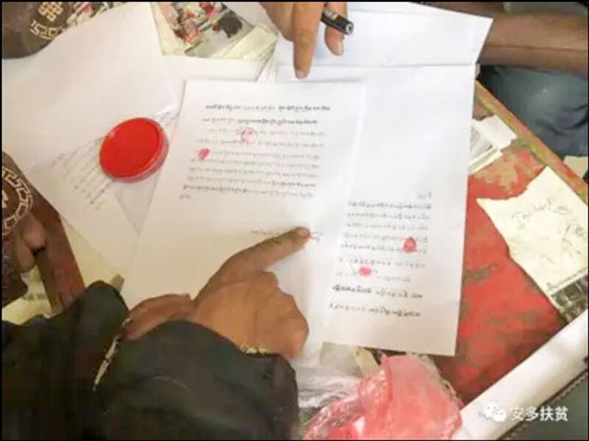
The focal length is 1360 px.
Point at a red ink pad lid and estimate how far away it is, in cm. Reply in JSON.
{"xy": [133, 150], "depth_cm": 155.2}
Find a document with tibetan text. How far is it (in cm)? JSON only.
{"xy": [251, 189], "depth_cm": 147.5}
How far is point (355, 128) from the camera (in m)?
1.47
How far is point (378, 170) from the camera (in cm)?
143.4
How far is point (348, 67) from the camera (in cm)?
151.4
